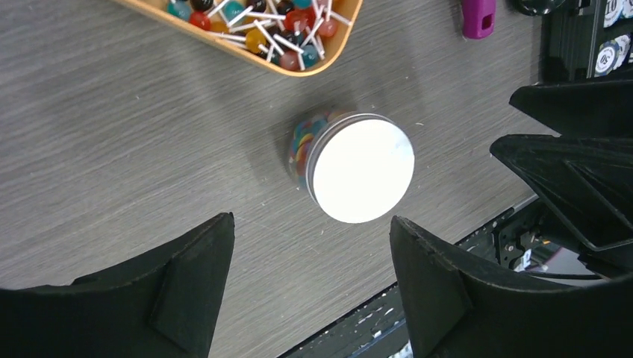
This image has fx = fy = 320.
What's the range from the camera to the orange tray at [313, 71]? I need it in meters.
0.225 m.
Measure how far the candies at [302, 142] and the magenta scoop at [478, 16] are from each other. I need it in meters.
0.203 m.
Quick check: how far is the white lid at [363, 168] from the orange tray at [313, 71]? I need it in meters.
0.078 m.
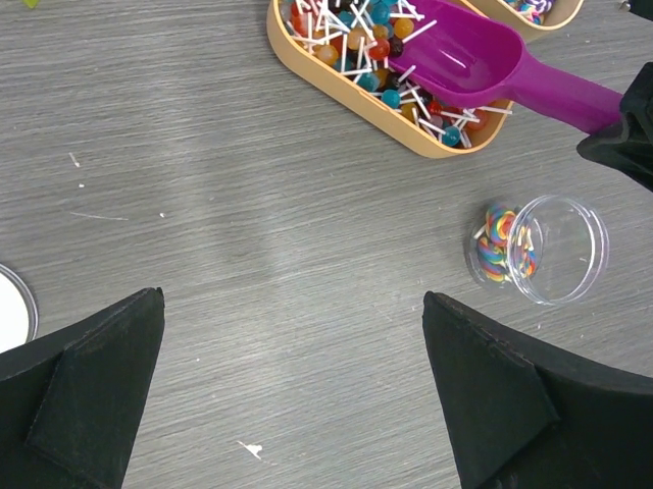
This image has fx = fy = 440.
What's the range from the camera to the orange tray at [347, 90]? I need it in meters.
0.310 m.
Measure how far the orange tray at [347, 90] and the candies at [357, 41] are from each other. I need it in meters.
0.038 m.
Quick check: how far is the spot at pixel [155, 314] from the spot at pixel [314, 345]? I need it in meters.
0.216 m.
